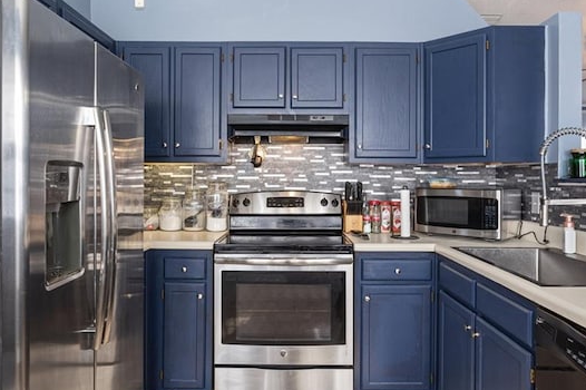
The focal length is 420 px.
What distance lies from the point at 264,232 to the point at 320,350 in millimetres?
809

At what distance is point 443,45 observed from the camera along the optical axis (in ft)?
8.39

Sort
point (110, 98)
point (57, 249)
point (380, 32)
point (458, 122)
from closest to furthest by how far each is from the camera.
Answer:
point (57, 249)
point (110, 98)
point (458, 122)
point (380, 32)

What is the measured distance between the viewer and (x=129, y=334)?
178cm

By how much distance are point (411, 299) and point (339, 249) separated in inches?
19.7

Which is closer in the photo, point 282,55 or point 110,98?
point 110,98

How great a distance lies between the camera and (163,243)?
234 cm

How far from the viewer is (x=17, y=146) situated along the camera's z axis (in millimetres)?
1071

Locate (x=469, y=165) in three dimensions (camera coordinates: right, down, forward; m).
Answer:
(1.22, -0.21, 2.88)

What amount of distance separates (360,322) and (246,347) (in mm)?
639

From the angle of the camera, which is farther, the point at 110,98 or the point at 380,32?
the point at 380,32

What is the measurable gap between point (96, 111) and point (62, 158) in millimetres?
240

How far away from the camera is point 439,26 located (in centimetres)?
297

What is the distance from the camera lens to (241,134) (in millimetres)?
2689

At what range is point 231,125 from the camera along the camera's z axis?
2.69 meters

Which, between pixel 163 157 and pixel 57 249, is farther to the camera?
pixel 163 157

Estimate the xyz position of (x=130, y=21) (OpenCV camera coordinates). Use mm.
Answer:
(-1161, -1241, 2951)

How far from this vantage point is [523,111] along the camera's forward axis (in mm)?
2357

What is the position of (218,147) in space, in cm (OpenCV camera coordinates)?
(-48, -31, 268)

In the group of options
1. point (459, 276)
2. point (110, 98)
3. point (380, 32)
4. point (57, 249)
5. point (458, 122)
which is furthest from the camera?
point (380, 32)

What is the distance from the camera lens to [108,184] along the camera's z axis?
1.44 m

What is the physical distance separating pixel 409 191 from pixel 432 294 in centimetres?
77

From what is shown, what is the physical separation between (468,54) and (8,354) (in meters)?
2.55
